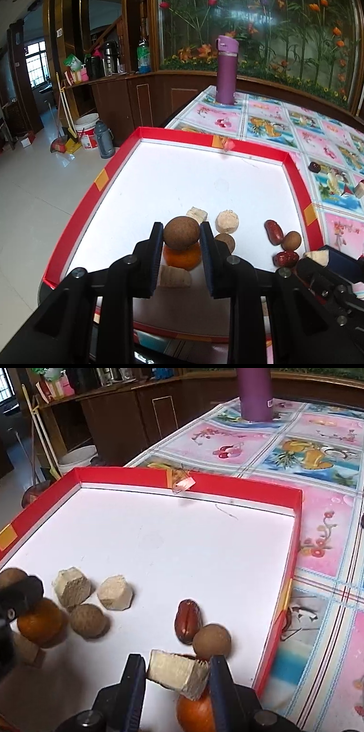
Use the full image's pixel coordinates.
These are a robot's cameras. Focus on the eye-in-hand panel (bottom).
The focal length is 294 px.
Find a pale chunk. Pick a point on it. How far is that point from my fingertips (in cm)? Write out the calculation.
Where the fingertips would meet: at (178, 667), depth ≈ 12.9 cm
Pale chunk: at (178, 673), depth ≈ 11.1 cm
Forward = object depth − fingertip depth = 11.1 − 12.9 = -1.8 cm
Right of the fingertips ≈ 0.0 cm
Down from the fingertips ≈ -0.3 cm
Straight-line distance = √(forward² + right² + down²) = √((-1.8)² + 0.0² + (-0.3)²) = 1.8 cm
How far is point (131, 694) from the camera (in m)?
0.094
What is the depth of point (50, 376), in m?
1.349
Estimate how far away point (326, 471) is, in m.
0.302
